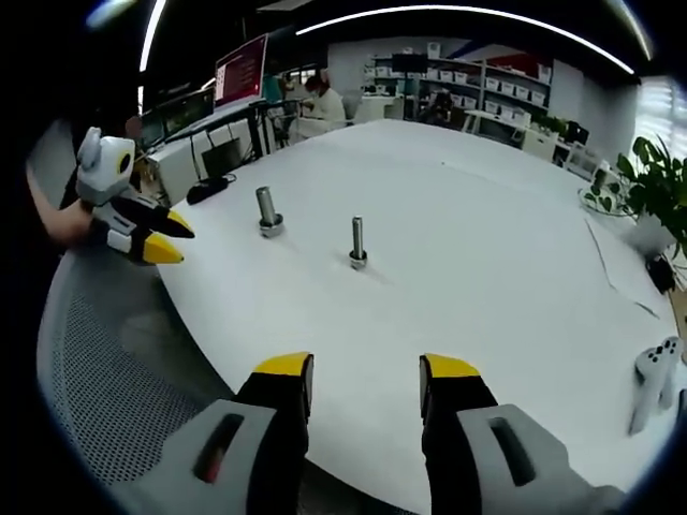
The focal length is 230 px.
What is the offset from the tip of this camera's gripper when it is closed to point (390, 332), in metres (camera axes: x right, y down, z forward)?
(0.019, 0.011, 0.064)

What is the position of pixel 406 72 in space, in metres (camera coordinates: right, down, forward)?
(0.880, -3.272, 2.951)

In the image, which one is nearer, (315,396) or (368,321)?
(315,396)

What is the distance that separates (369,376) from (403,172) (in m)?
0.410

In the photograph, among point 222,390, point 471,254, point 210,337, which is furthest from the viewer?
point 471,254

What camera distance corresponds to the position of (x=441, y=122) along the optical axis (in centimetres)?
401.0

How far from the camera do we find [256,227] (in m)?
0.322

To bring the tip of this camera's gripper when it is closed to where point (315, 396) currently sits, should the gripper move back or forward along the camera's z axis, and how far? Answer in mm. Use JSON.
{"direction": "forward", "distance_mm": 23}

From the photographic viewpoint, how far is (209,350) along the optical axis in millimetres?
175

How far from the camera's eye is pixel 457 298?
0.213 metres

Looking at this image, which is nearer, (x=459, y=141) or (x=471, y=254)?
(x=471, y=254)

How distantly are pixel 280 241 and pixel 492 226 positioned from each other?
1.028 ft

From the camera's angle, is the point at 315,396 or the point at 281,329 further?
the point at 281,329

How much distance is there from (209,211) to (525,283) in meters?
0.541

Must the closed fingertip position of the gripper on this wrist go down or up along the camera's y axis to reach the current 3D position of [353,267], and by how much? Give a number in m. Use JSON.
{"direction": "up", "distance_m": 0.044}

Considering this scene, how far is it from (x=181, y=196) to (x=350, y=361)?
91.89 inches

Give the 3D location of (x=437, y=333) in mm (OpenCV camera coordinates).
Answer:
(73, 69, 187)

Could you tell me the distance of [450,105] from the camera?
156.33 inches

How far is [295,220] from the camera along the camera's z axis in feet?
1.082

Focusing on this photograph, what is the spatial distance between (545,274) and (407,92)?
4514mm

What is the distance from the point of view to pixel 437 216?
1.064ft

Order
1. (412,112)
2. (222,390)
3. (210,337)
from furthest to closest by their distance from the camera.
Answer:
(412,112), (210,337), (222,390)

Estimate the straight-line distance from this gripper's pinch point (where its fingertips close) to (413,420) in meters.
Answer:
0.073

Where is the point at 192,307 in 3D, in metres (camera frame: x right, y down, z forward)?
(-0.194, 0.060, 0.212)

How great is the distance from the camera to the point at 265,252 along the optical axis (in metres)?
0.277

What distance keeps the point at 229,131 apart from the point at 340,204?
6.588 feet

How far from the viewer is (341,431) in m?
0.129
